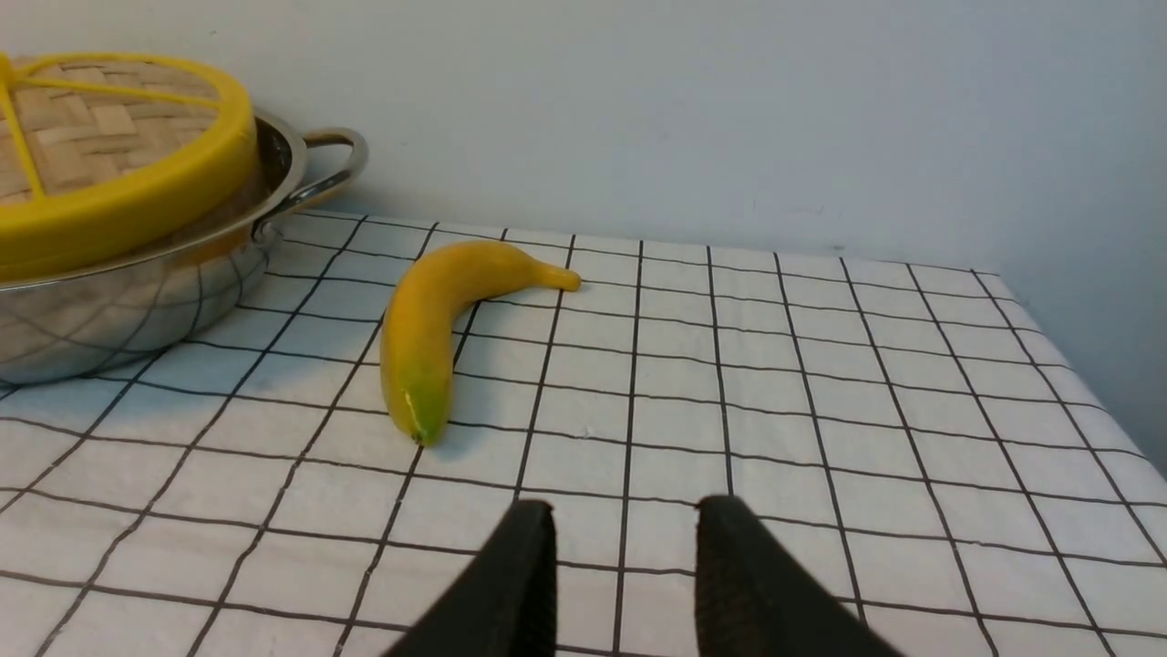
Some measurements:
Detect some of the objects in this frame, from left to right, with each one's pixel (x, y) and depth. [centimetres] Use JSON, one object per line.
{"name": "yellow round basket", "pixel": [104, 156], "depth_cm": 38.9}
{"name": "yellow banana", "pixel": [423, 309], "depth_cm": 42.6}

